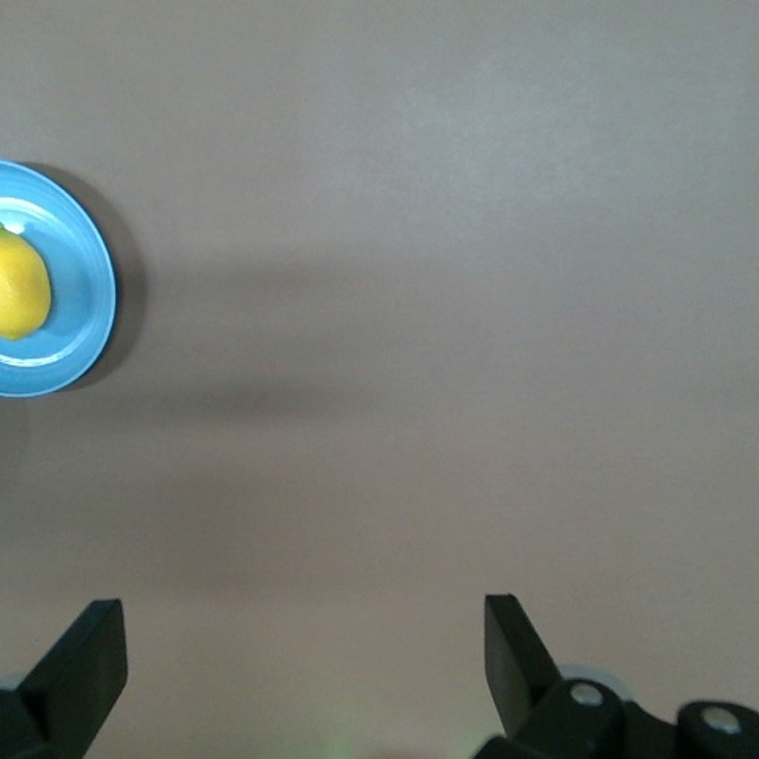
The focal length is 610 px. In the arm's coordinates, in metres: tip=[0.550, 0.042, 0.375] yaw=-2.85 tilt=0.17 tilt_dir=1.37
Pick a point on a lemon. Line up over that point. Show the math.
Lemon: at (3, 275)
Going straight down, the gripper lands at: (365, 334)
Offset right in the picture ≈ -0.276 m
Offset up in the picture ≈ 0.059 m
Picture right, in the arm's axes = (cos(yaw), sin(yaw)) = (cos(-2.85), sin(-2.85)) = (-0.958, -0.287)
Picture up, in the arm's axes = (-sin(yaw), cos(yaw)) = (0.287, -0.958)
Move = offset right × picture right + offset up × picture up = -0.276 × (-0.958, -0.287) + 0.059 × (0.287, -0.958) = (0.281, 0.023) m
Goal = tip + move = (0.550, 0.042) + (0.281, 0.023) = (0.831, 0.065) m
Length of the move = √(0.281² + 0.023²) = 0.282 m
Already lined up (within 0.02 m)? 0.282 ≥ 0.02, so no
